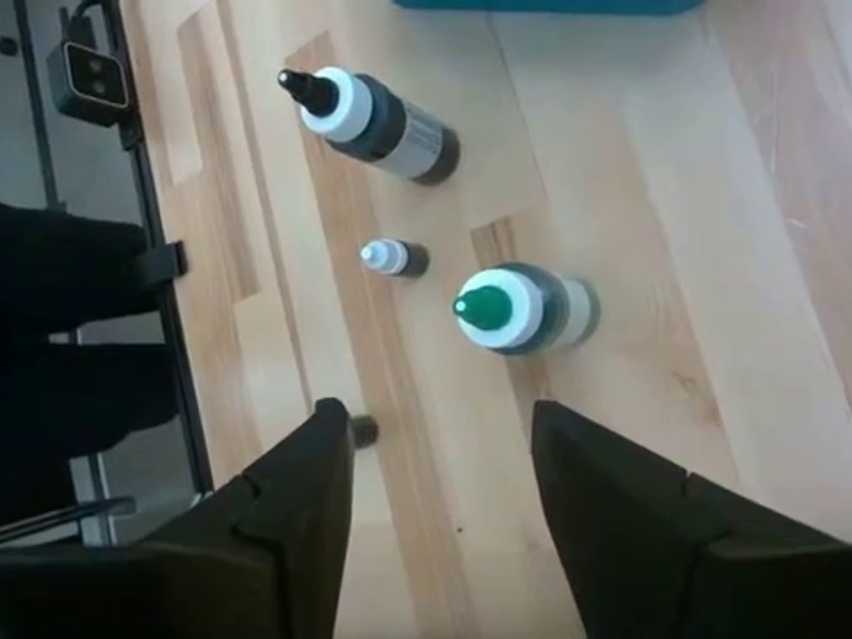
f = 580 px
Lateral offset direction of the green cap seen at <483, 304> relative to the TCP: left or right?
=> Right, as far as I can tell.
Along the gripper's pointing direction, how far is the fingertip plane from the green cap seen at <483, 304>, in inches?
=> I'd say 3.4 inches.
